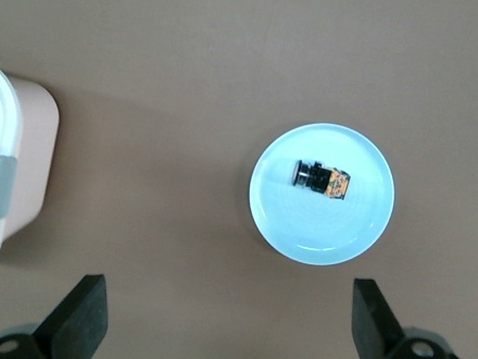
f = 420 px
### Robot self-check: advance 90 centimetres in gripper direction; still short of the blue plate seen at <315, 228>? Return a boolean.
false

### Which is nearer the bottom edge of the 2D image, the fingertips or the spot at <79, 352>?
The spot at <79, 352> is nearer the bottom of the 2D image than the fingertips.

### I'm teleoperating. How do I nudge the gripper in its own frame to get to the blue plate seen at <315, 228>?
It's 8.6 centimetres to the right, 11.0 centimetres down and 38.5 centimetres forward in the gripper's frame.

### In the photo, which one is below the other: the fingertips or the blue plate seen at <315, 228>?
In the photo, the fingertips are below the blue plate seen at <315, 228>.

